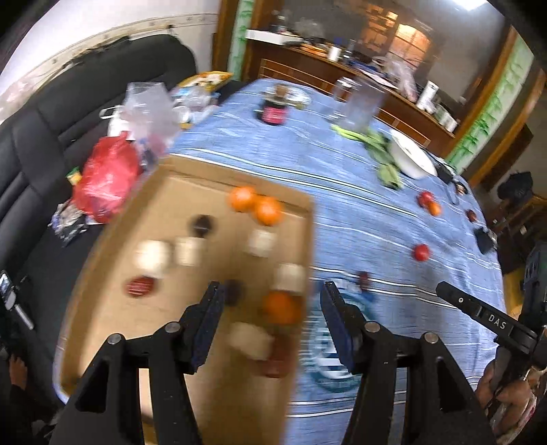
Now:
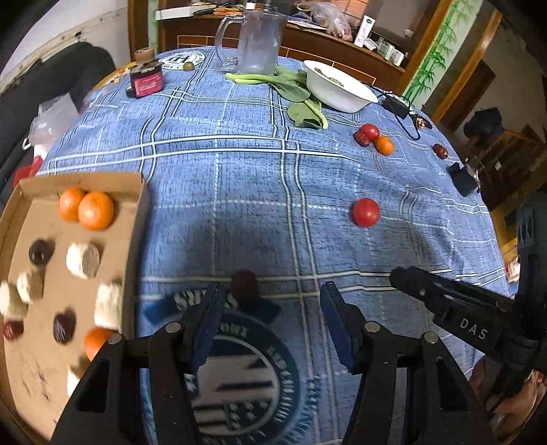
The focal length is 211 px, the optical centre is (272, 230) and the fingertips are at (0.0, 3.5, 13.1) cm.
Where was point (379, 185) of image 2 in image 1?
[430, 237]
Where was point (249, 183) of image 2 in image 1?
[363, 221]
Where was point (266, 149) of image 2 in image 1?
[371, 200]
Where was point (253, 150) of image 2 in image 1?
[364, 199]
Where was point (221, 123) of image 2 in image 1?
[341, 171]
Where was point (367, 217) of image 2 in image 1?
[422, 256]
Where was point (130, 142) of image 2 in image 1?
[282, 165]
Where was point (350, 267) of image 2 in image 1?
[411, 283]
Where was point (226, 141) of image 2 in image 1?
[348, 188]
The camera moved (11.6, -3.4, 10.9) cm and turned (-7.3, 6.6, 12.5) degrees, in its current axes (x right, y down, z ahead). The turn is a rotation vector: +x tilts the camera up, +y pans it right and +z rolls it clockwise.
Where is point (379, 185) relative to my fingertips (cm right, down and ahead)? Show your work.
Match in image 1: (430, 237)
Lens distortion: too large to triangulate
Estimated depth ≈ 22.3 cm
Right of the camera ≈ 12.7 cm
Down from the camera ≈ -5.4 cm
From the fingertips = (right, down, depth) − fingertips = (12.7, -5.4, 22.3) − (0.0, 3.5, 13.1) = (12.7, -8.9, 9.2) cm
Between the fingers? no
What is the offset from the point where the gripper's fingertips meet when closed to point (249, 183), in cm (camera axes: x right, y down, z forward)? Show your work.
Match in image 1: (363, 221)
Lens distortion: too large to triangulate
Estimated depth ≈ 20.5 cm
Right of the camera = (x − centre x) × depth / focal length = (249 − 272) × 20.5 / 211 = -2.2 cm
Down from the camera = (y − centre y) × depth / focal length = (183 − 230) × 20.5 / 211 = -4.6 cm
From the fingertips = (right, down, depth) − fingertips = (-2.2, -4.6, 20.5) − (0.0, 3.5, 13.1) = (-2.2, -8.1, 7.4) cm
Between the fingers? no
